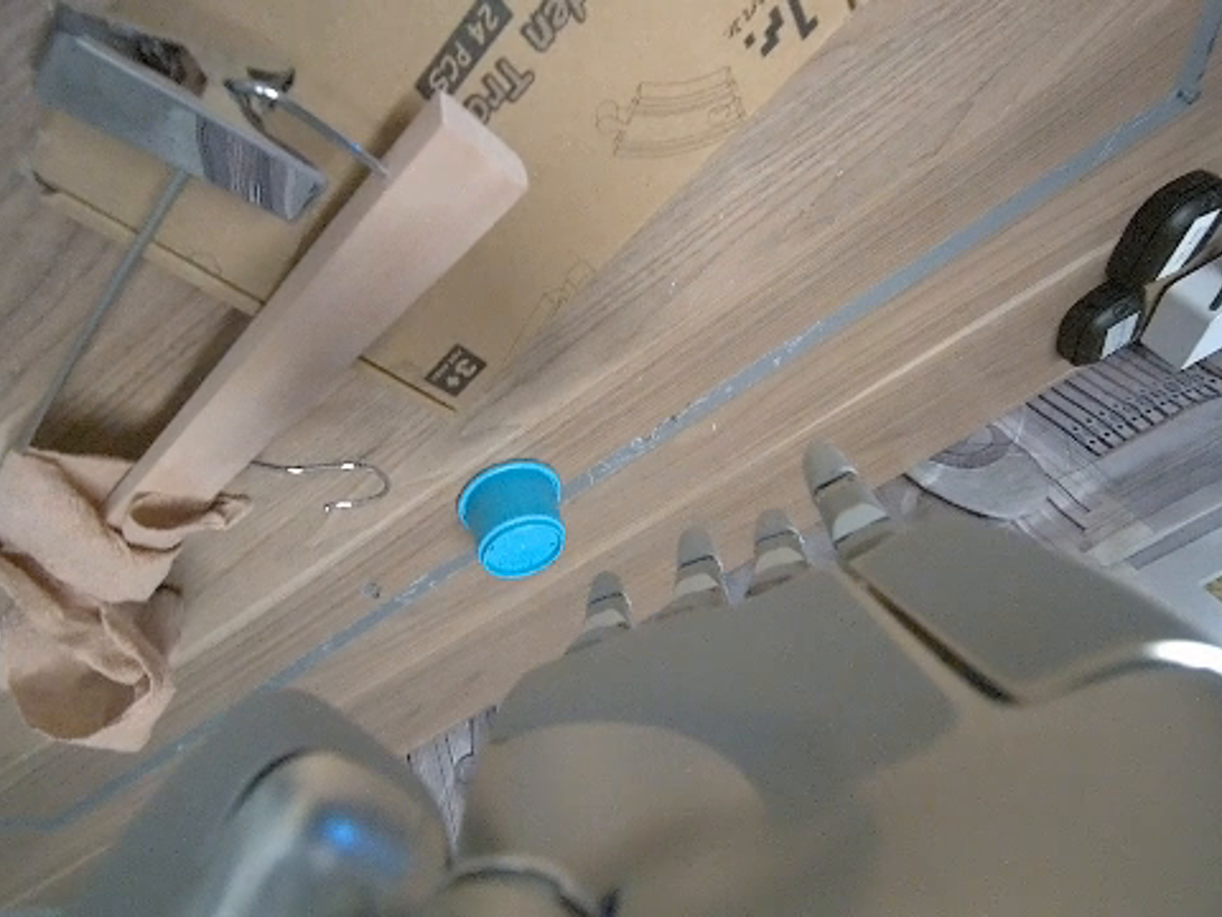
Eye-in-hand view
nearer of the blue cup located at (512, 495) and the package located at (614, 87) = the package
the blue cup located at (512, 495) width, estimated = 6.4 centimeters
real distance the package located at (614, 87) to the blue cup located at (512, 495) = 24.1 centimeters
